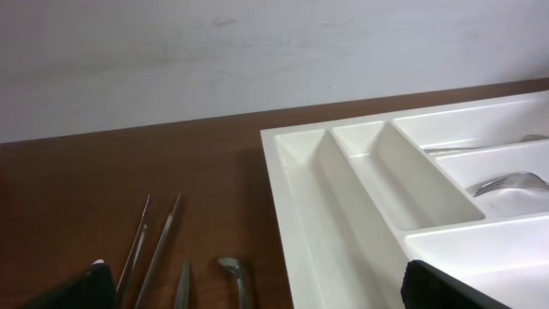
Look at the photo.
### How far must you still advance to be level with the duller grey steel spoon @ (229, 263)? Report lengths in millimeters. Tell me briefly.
Close to 158 mm.

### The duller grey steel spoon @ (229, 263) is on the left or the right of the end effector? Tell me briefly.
Left!

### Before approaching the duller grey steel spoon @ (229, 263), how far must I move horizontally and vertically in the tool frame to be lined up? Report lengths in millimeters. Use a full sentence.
The gripper should go 31 mm to the left and 141 mm down.

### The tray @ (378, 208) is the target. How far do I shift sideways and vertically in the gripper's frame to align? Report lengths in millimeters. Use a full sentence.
It's 107 mm to the right and 81 mm down in the gripper's frame.

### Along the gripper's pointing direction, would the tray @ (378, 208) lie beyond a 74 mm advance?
yes

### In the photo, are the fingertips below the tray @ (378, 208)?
Yes.

